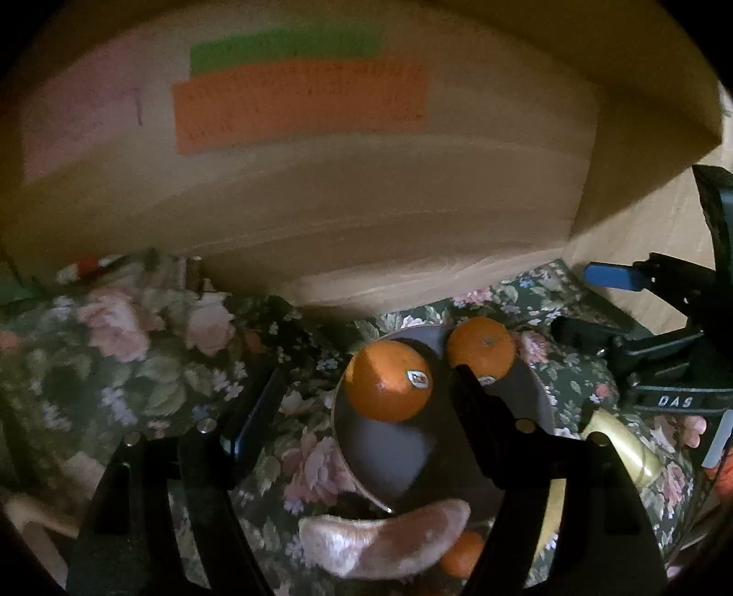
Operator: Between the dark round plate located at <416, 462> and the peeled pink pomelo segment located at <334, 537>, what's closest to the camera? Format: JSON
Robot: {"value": "peeled pink pomelo segment"}
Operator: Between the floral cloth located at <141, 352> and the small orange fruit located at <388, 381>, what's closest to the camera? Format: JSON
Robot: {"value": "floral cloth"}
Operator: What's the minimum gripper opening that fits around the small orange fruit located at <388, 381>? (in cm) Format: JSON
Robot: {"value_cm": 6.2}
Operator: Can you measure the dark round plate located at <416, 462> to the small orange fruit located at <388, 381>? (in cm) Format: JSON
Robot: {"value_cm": 7.3}
